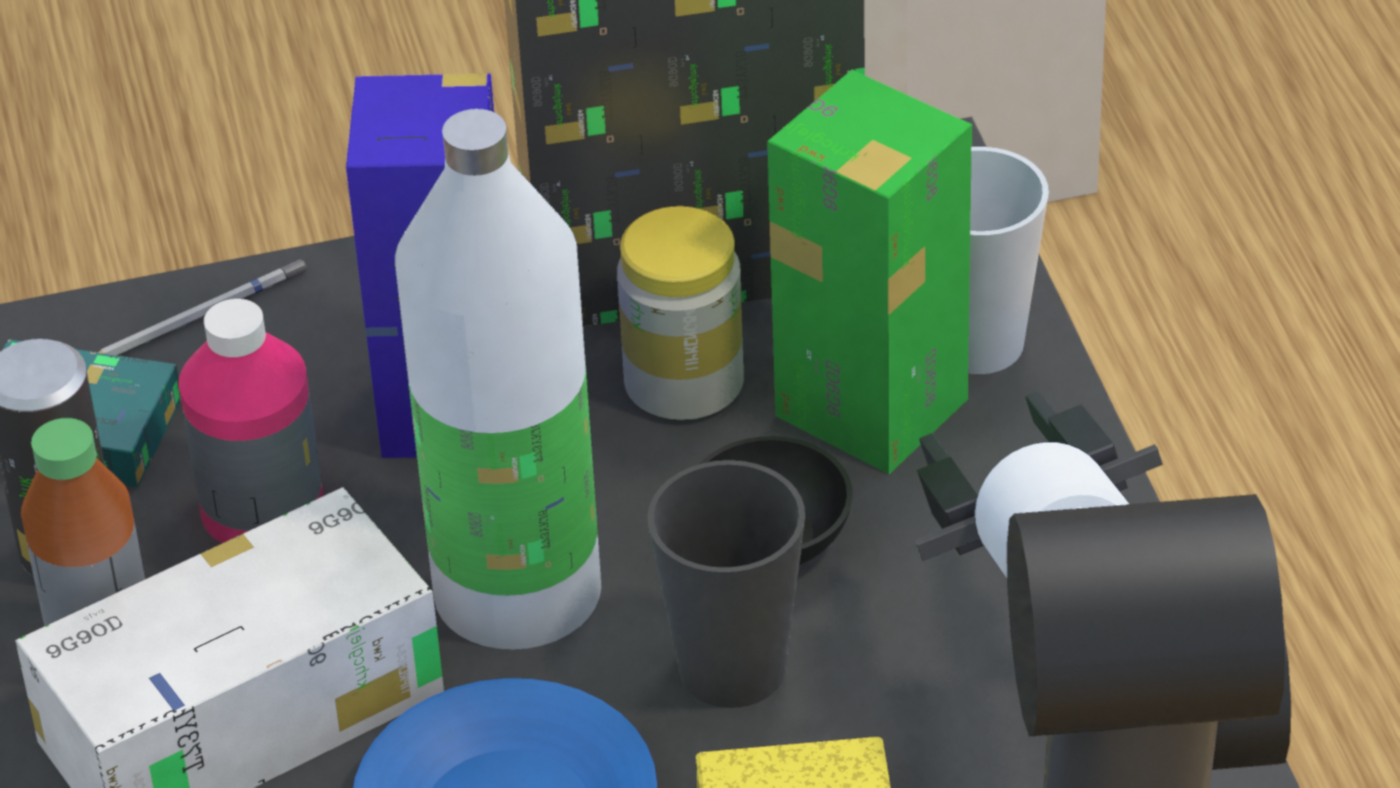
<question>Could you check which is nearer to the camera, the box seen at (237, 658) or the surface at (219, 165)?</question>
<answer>the box seen at (237, 658)</answer>
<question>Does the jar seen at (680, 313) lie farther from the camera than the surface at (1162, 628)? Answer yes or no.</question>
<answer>yes</answer>
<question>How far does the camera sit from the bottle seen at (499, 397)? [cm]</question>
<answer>195 centimeters</answer>
